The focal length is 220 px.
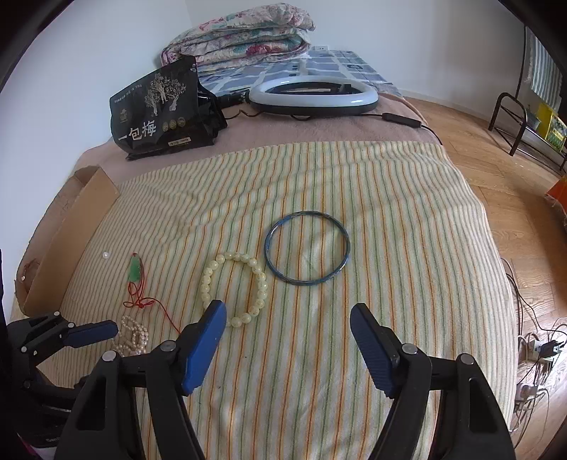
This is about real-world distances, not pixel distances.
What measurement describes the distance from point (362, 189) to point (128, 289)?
0.849 feet

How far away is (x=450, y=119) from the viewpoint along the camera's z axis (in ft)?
3.06

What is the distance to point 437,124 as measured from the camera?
882 millimetres

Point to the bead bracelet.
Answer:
(234, 288)

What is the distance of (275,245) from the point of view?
0.603 feet

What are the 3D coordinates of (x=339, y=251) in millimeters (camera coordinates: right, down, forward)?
(44, 4, 173)

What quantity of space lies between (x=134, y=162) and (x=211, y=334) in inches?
16.14

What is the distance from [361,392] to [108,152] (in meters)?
0.72

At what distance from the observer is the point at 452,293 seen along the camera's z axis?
5.45 inches

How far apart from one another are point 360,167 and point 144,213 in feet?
0.87

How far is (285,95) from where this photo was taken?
0.29 metres

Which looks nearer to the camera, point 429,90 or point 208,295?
point 208,295

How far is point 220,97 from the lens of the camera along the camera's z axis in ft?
1.23

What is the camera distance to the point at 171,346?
0.07 metres

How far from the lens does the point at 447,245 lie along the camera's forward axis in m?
0.16

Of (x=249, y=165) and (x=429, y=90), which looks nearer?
(x=249, y=165)

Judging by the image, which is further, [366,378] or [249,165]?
[249,165]

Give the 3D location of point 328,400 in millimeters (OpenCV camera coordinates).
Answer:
(28, 102, 116)
